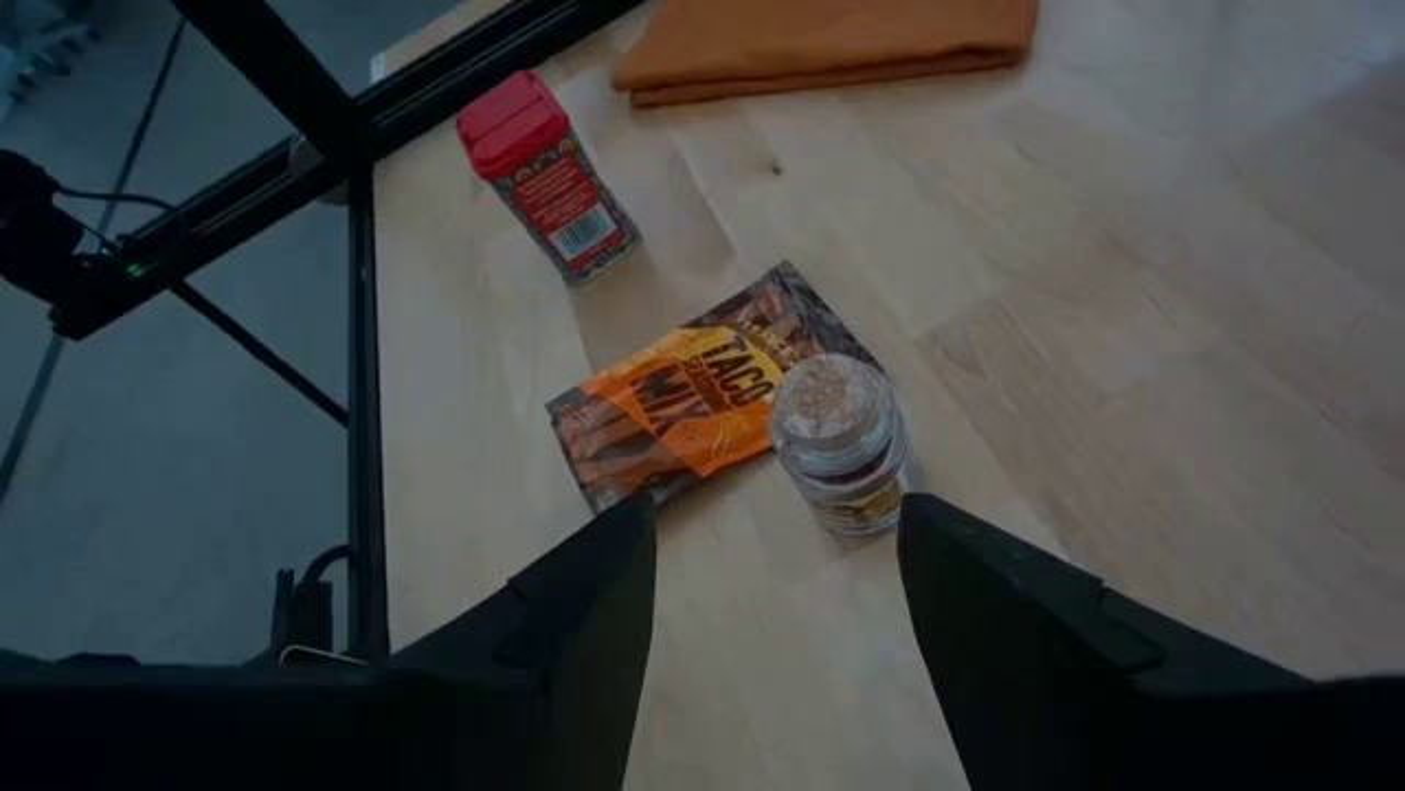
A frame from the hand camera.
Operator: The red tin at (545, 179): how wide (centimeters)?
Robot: 4.2
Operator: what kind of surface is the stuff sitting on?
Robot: a light wooden tabletop
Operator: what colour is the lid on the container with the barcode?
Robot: red
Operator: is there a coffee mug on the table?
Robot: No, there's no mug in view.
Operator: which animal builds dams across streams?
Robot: the beaver
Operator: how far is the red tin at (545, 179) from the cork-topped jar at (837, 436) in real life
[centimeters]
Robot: 19.7
